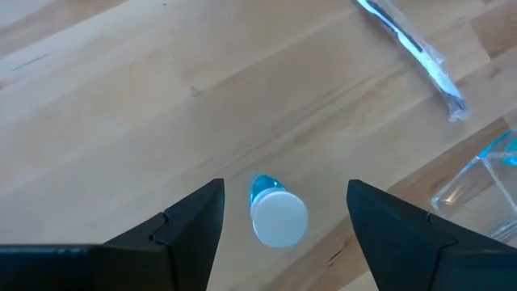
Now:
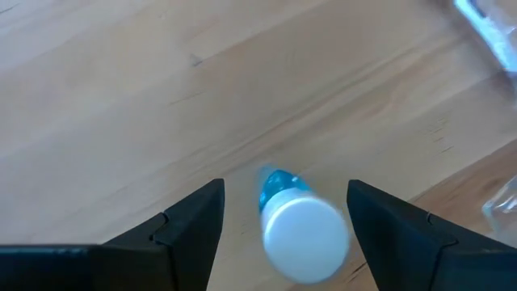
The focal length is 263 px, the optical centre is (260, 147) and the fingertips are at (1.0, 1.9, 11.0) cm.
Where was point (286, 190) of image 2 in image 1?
[268, 189]
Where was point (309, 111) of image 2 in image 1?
[290, 129]
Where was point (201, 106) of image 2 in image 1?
[202, 128]
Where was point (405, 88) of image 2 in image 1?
[365, 108]
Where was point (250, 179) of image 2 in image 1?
[246, 185]
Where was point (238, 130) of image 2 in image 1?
[234, 146]
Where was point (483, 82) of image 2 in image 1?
[424, 102]
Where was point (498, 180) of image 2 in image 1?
[444, 178]
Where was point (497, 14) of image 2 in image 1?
[430, 49]
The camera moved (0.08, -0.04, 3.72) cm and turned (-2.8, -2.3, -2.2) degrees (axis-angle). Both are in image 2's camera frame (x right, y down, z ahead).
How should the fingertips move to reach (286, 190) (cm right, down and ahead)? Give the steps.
Same point in image 1: (268, 189)
Lens distortion: small
Corrected for the turn = (268, 189) rotated by (2.8, 2.3, 2.2) degrees = (277, 176)
Shift in y = 176 − 190 = -14 px
Pixels from centre = 176 − 147 = 29 px
Depth = (focal length × move down − pixels from centre × move ahead) ÷ shift = (263 × (-0.04) − 29 × 3.72) ÷ (-14) = (-10.52 − 107.88) ÷ (-14) = -118.4 ÷ (-14) = 8.5 cm
Right of the camera = (x − centre x) × depth ÷ focal length = (286 − 260) × 8.5 ÷ 263 = 0.8 cm
Down from the camera = (y − centre y) × depth ÷ focal length = (190 − 147) × 8.5 ÷ 263 = 1.4 cm
From the fingertips = (right, down, depth) − fingertips = (0.8, 1.4, 8.5) − (1.0, 1.9, 11.0) = (-0.2, -0.5, -2.5) cm
Between the fingers? maybe
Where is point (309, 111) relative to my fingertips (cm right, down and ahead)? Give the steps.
Same point in image 1: (290, 129)
Lens distortion: small
Corrected for the turn = (290, 129) rotated by (2.8, 2.3, 2.2) degrees = (302, 117)
Shift in x = 302 − 309 = -7 px, too small to triangulate
Estimated depth ≈ 16.2 cm
Right of the camera = (x − centre x) × depth ÷ focal length = (309 − 260) × 16.2 ÷ 263 = 3.0 cm
Down from the camera = (y − centre y) × depth ÷ focal length = (111 − 147) × 16.2 ÷ 263 = -2.2 cm
From the fingertips = (right, down, depth) − fingertips = (3.0, -2.2, 16.2) − (1.0, 1.9, 11.0) = (2.0, -4.1, 5.2) cm
Between the fingers? no
